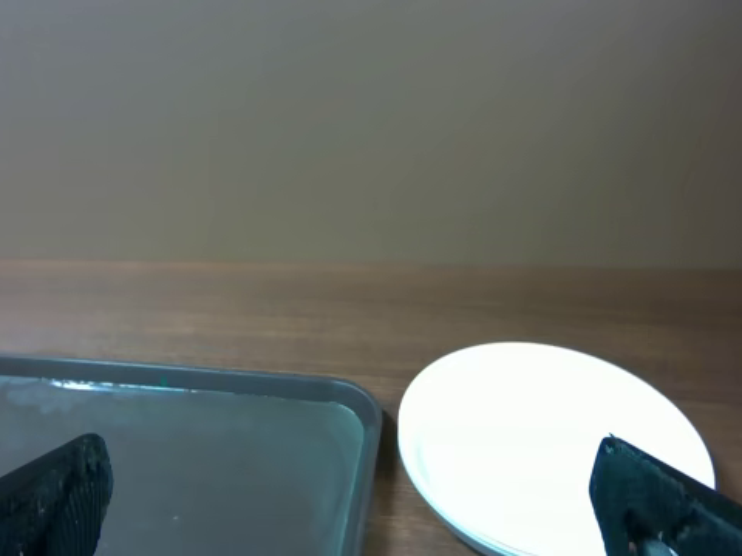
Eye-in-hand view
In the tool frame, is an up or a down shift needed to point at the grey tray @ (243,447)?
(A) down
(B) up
(A) down
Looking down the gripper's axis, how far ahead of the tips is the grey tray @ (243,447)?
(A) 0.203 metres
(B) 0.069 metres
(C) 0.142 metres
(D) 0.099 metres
(A) 0.203 metres
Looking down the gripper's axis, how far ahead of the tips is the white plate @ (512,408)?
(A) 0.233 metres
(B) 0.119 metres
(A) 0.233 metres
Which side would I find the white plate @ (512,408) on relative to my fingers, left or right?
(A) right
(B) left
(A) right
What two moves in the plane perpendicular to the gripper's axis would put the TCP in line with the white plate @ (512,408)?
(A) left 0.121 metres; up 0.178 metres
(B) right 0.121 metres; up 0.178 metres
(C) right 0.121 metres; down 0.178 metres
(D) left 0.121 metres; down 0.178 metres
(C) right 0.121 metres; down 0.178 metres
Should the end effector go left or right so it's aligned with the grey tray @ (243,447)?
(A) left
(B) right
(A) left
